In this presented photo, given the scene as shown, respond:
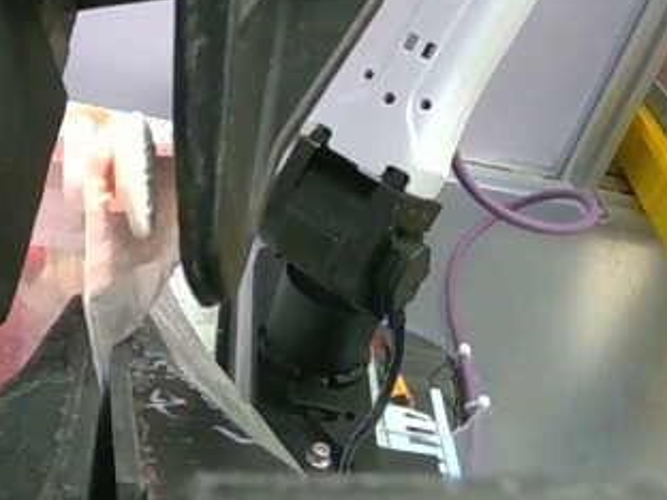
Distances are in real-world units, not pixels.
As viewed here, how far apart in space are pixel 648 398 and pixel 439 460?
174mm

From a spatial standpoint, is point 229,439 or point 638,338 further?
point 638,338

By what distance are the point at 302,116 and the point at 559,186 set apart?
0.747 metres

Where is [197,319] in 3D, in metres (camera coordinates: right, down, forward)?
(-0.087, 0.044, 0.586)

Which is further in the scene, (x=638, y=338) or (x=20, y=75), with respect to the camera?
(x=638, y=338)

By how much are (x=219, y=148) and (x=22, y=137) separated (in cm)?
3.6

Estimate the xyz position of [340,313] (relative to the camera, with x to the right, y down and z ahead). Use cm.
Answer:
(0.2, 3.5, 53.1)

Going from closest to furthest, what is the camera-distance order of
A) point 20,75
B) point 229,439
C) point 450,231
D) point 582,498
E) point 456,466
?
point 582,498, point 229,439, point 20,75, point 456,466, point 450,231

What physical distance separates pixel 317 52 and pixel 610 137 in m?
0.742

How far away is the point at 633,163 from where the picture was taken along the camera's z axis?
0.878 metres

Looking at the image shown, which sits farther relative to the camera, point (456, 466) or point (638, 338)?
point (638, 338)

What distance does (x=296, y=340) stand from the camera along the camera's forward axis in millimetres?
545

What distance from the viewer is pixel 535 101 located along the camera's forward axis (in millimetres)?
841

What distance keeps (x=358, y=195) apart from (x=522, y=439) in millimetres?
201

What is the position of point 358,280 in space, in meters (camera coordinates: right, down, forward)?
(0.010, 0.015, 0.488)

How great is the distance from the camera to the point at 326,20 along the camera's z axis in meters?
0.155

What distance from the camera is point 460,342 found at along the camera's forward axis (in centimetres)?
63.0

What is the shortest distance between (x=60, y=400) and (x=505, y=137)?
79.4 centimetres

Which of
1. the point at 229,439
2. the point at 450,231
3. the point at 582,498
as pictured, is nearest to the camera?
the point at 582,498

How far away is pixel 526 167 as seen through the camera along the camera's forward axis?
877 millimetres

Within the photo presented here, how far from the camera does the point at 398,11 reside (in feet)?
2.555

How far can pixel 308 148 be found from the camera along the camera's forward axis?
0.491 metres

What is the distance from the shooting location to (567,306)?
0.718 metres
